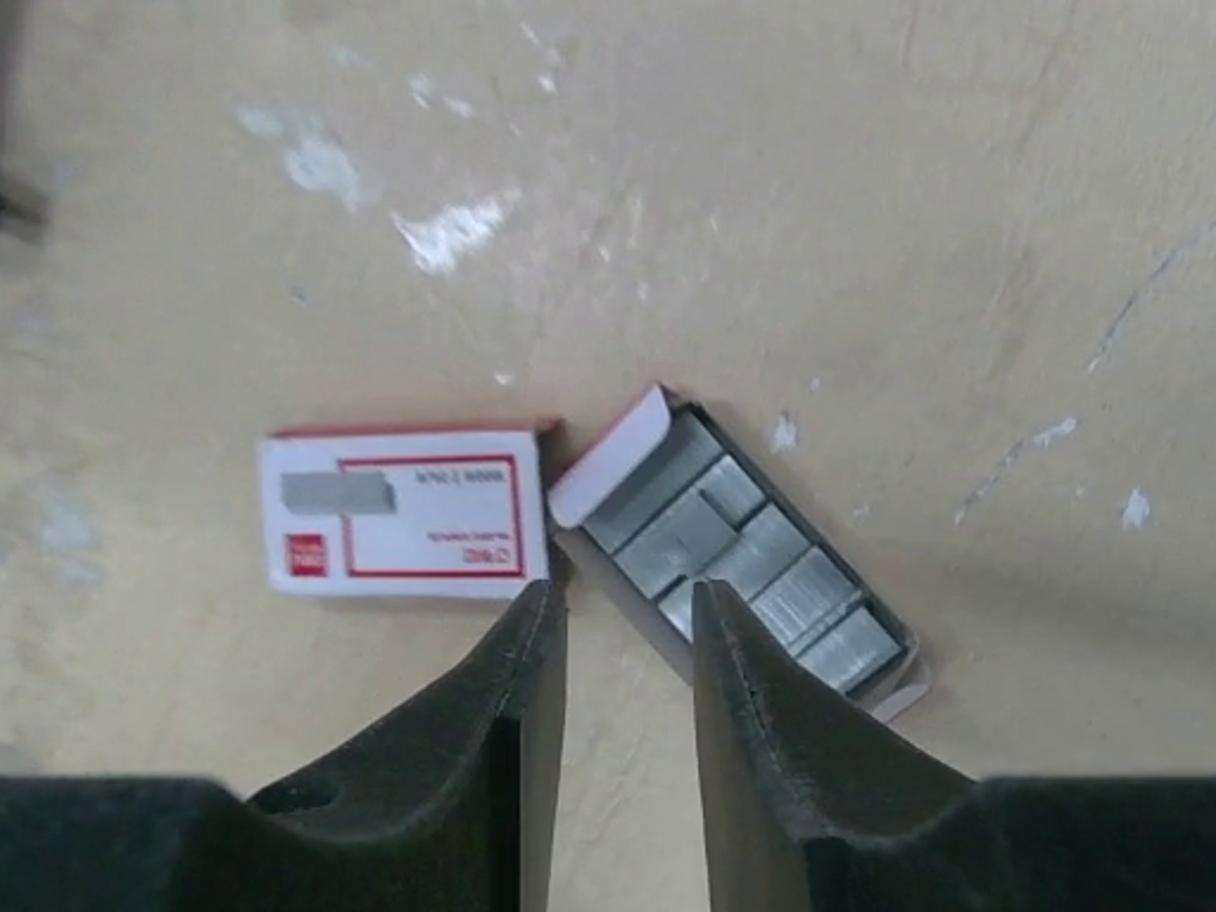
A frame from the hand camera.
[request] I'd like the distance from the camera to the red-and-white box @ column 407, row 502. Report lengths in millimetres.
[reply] 226 millimetres
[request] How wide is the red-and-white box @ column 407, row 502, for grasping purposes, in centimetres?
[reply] 3.7 centimetres
